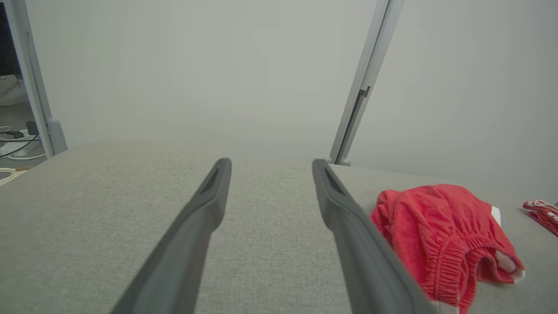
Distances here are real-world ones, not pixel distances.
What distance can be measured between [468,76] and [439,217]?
0.67 meters

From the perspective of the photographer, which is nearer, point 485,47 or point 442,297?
point 442,297

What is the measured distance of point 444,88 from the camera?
2.137 feet

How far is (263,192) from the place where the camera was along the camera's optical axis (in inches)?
12.65

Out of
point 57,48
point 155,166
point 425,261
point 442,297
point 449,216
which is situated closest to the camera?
point 442,297

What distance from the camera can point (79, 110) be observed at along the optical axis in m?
0.68

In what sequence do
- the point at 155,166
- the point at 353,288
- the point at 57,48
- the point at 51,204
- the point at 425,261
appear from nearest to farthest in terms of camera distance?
the point at 353,288, the point at 425,261, the point at 51,204, the point at 155,166, the point at 57,48

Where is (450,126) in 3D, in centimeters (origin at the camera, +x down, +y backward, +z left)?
(-8.6, -70.8, -59.4)

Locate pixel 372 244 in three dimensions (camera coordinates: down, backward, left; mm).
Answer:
(27, -61, -28)

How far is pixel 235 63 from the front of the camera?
2.034ft

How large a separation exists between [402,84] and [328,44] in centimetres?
26.6

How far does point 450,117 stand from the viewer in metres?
0.69

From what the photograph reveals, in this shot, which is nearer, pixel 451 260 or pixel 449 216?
pixel 451 260

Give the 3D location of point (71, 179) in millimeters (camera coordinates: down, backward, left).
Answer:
(39, -292, 294)

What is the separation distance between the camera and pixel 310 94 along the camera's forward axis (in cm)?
66.2

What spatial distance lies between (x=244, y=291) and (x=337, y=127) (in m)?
0.61

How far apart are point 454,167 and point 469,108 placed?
0.752ft

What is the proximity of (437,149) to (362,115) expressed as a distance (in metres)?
0.32

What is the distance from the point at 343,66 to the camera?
62.4cm

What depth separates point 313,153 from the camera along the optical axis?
0.76 meters

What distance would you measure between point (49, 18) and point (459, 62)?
119.9 cm

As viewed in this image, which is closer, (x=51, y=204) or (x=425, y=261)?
(x=425, y=261)

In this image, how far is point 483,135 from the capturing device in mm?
720
